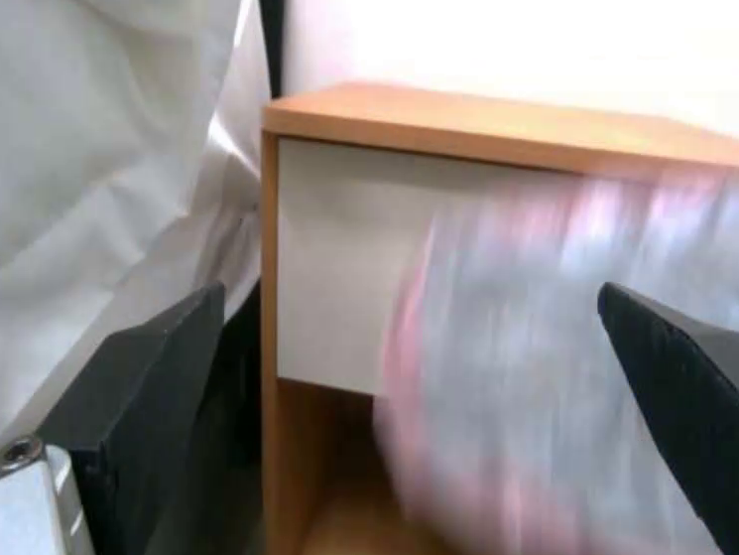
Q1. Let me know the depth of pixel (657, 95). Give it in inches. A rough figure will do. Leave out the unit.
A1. 23

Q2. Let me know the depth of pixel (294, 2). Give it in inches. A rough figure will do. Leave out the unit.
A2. 25

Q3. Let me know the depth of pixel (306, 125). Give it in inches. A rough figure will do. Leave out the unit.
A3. 13

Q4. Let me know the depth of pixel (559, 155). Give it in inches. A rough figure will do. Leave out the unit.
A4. 12

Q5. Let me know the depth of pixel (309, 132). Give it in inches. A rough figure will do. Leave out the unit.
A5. 13

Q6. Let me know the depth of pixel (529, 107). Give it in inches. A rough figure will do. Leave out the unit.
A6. 21

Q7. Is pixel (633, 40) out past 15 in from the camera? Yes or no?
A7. yes

